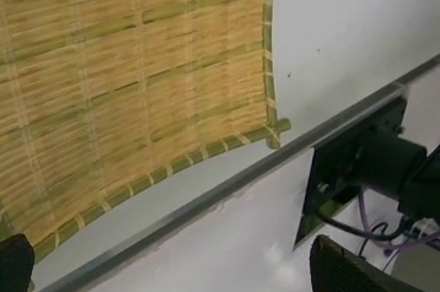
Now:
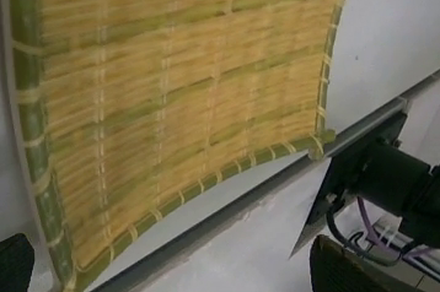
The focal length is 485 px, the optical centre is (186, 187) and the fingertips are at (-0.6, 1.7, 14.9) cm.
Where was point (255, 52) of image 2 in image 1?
[181, 55]
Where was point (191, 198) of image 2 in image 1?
[141, 190]
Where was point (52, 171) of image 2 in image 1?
out of view
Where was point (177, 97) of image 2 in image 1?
[103, 101]
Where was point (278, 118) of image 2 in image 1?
[225, 112]
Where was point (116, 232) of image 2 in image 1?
[61, 221]
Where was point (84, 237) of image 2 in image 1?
[25, 224]
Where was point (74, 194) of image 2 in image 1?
[10, 188]
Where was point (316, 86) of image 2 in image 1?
[261, 80]
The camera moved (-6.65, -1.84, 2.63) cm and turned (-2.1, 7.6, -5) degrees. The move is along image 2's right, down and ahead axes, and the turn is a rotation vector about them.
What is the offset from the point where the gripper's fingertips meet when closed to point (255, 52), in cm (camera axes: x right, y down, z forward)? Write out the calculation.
In image 1: (181, 55)
Lens distortion: small
Corrected for the turn = (181, 55) rotated by (2.1, -7.6, 5) degrees = (128, 32)
Parallax in x = 128 − 255 = -127 px
Pixels from centre = 128 − 186 = -58 px
Depth = (focal length × move right − pixels from centre × move ahead) / parallax = (485 × (-6.65) − (-58) × 2.63) / (-127) = (-3225.25 − (-152.54)) / (-127) = -3072.71 / (-127) = 24.2 cm
Right of the camera = (x − centre x) × depth / focal length = (255 − 186) × 24.2 / 485 = 3.4 cm
Down from the camera = (y − centre y) × depth / focal length = (52 − 187) × 24.2 / 485 = -6.7 cm
Offset = (right, down, depth) − fingertips = (3.4, -6.7, 24.2) − (-0.6, 1.7, 14.9) = (4.0, -8.4, 9.3) cm
Between the fingers? no
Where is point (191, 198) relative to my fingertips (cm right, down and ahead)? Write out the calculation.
In image 1: (141, 190)
Lens distortion: small
Corrected for the turn = (141, 190) rotated by (2.1, -7.6, 5) degrees = (76, 165)
Parallax in x = 76 − 191 = -115 px
Pixels from centre = 76 − 186 = -110 px
Depth = (focal length × move right − pixels from centre × move ahead) / parallax = (485 × (-6.65) − (-110) × 2.63) / (-115) = (-3225.25 − (-289.3)) / (-115) = -2935.95 / (-115) = 25.5 cm
Right of the camera = (x − centre x) × depth / focal length = (191 − 186) × 25.5 / 485 = 0.3 cm
Down from the camera = (y − centre y) × depth / focal length = (198 − 187) × 25.5 / 485 = 0.6 cm
Offset = (right, down, depth) − fingertips = (0.3, 0.6, 25.5) − (-0.6, 1.7, 14.9) = (0.9, -1.1, 10.6) cm
Between the fingers? no
